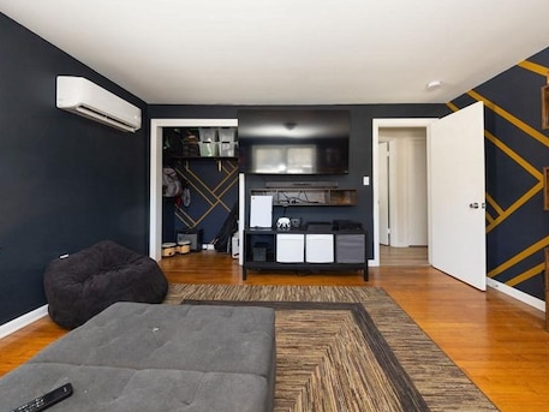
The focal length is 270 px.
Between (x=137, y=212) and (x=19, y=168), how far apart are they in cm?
173

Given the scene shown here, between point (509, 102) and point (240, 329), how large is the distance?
332 centimetres

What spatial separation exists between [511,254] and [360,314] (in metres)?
1.77

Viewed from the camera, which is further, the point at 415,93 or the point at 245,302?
the point at 415,93

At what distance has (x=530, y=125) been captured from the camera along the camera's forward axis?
2450mm

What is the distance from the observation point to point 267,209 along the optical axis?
3737 mm

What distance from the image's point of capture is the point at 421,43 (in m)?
2.23

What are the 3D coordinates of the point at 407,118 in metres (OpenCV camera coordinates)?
(1.91, -1.26, 3.77)

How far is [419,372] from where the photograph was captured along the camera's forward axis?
1.62 metres

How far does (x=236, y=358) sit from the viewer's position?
110cm

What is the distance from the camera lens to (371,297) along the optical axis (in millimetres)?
2760

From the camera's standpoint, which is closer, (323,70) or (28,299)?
(28,299)

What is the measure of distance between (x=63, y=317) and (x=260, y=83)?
9.46 ft

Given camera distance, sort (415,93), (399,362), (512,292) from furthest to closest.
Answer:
(415,93), (512,292), (399,362)

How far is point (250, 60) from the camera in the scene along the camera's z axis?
2.58 metres

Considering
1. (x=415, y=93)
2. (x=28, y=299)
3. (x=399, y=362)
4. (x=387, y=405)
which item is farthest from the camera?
(x=415, y=93)

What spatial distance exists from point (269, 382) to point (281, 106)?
3.59 m

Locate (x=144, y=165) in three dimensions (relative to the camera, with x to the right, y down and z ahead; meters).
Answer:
(-1.88, -0.61, 4.01)

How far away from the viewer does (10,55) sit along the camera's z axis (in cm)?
205

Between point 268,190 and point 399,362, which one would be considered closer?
point 399,362

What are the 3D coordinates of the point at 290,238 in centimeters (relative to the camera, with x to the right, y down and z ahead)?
(21, 39, 344)

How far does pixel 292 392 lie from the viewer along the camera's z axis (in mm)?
1471

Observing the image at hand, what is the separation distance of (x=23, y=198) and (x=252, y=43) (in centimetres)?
224
